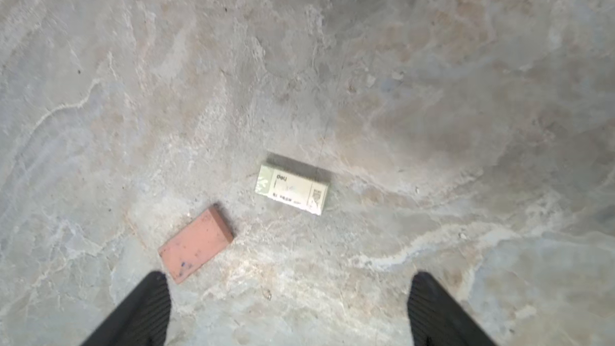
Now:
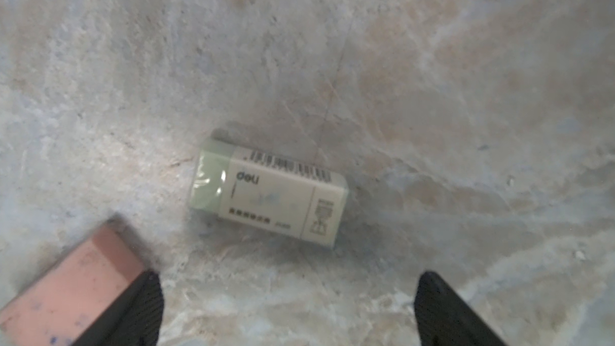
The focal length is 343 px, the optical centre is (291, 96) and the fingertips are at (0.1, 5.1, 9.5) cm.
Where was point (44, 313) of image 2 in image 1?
[181, 247]
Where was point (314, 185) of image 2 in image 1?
[312, 183]
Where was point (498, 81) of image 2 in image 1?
[403, 137]
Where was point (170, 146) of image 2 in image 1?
[246, 166]
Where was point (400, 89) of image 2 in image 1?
[356, 140]
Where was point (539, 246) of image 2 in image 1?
[438, 229]
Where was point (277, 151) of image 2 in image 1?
[297, 169]
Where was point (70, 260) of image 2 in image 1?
[196, 219]
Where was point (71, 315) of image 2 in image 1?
[193, 250]
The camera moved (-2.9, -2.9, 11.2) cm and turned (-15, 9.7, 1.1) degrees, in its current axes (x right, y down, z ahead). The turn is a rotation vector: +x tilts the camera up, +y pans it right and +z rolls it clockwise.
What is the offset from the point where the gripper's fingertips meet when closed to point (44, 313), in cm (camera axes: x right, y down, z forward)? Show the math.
Match in image 1: (181, 247)
Lens distortion: small
Corrected for the turn = (181, 247) rotated by (15, -9.7, -1.1) degrees = (126, 158)
Parallax in y = 158 - 313 = -155 px
Pixels from centre = 158 - 96 = 62 px
Depth = (focal length * move down - pixels from centre * move ahead) / parallax = (343 * (-2.9) - 62 * 11.2) / (-155) = (-994.7 - 694.4) / (-155) = -1689.1 / (-155) = 10.9 cm
Right of the camera ~ -7.9 cm
Down from the camera ~ 6.4 cm
From the fingertips = (right, down, depth) - fingertips = (-7.9, 6.4, 10.9) - (0.1, 5.1, 9.5) = (-8.0, 1.3, 1.4) cm
Between the fingers? no
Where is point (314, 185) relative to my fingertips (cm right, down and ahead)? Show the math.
Match in image 1: (312, 183)
Lens distortion: small
Corrected for the turn = (312, 183) rotated by (15, -9.7, -1.1) degrees = (254, 92)
Parallax in y = 92 - 185 = -93 px
Pixels from centre = 92 - 96 = -4 px
Depth = (focal length * move down - pixels from centre * move ahead) / parallax = (343 * (-2.9) - (-4) * 11.2) / (-93) = (-994.7 - (-44.8)) / (-93) = -949.9 / (-93) = 10.2 cm
Right of the camera = (x - centre x) * depth / focal length = (314 - 291) * 10.2 / 343 = 0.7 cm
Down from the camera = (y - centre y) * depth / focal length = (185 - 96) * 10.2 / 343 = 2.6 cm
From the fingertips = (right, down, depth) - fingertips = (0.7, 2.6, 10.2) - (0.1, 5.1, 9.5) = (0.6, -2.5, 0.7) cm
Between the fingers? no
